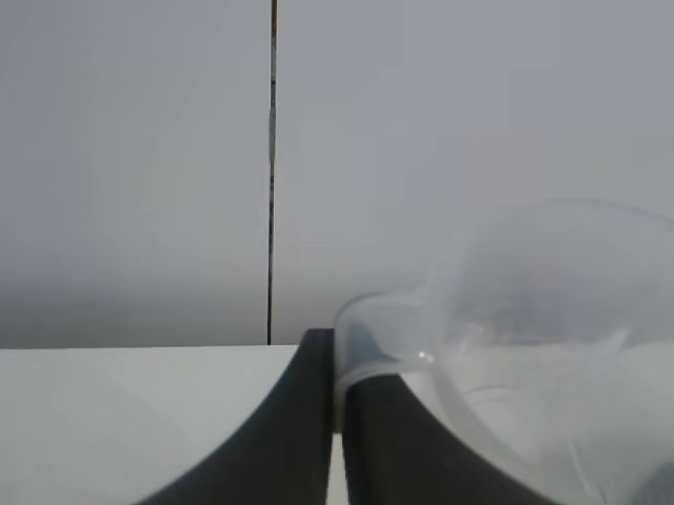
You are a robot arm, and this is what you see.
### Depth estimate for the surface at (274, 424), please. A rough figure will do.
Around 81 mm.

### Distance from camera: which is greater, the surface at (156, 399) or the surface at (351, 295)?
The surface at (351, 295) sits farther back.

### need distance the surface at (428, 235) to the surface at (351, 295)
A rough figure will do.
It comes to 101 mm.

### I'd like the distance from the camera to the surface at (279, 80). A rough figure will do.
About 439 mm.

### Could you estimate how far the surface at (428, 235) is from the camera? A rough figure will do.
Looks like 543 mm.

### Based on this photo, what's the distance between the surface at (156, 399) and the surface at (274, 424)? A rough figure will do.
About 374 mm apart.

